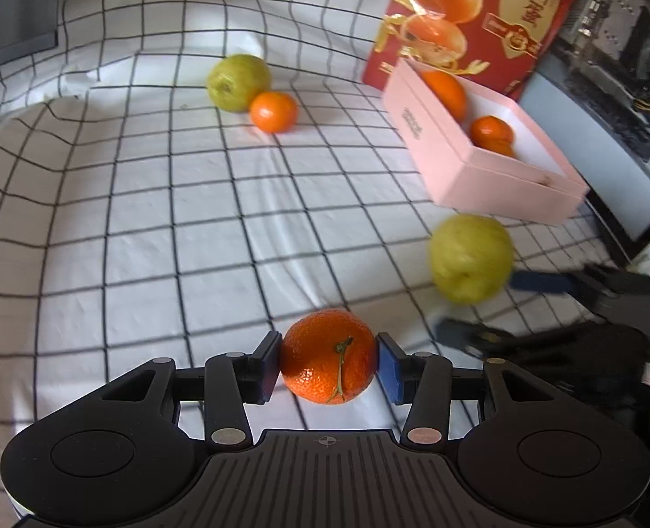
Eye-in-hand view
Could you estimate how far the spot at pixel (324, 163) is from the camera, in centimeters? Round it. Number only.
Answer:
28
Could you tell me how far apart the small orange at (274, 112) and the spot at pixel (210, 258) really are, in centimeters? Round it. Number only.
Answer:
15
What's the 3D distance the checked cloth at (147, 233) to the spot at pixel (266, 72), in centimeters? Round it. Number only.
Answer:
19
